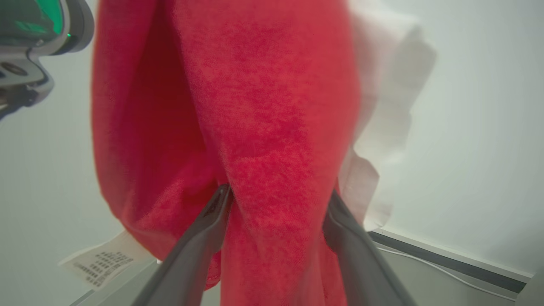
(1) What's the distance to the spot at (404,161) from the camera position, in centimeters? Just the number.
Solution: 54.8
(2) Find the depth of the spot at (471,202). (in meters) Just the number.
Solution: 0.489
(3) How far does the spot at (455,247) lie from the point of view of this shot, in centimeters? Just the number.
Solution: 55.8
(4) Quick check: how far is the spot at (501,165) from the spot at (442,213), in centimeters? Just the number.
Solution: 17.7
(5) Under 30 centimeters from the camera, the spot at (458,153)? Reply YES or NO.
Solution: NO
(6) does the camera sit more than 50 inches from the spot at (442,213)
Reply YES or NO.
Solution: NO
